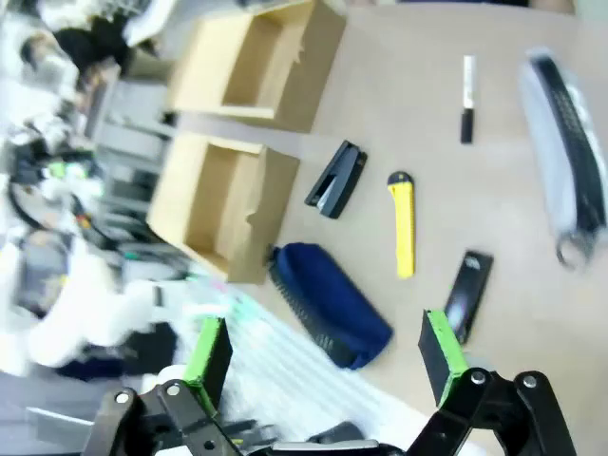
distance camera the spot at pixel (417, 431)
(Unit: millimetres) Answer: ~535 millimeters.
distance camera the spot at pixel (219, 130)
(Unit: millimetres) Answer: ~807 millimeters.
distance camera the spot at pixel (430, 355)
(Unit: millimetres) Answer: ~119 millimeters.
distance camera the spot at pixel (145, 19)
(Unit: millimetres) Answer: ~1673 millimeters.
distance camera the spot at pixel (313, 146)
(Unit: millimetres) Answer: ~590 millimeters.
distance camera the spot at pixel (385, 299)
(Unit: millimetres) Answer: ~471 millimeters.
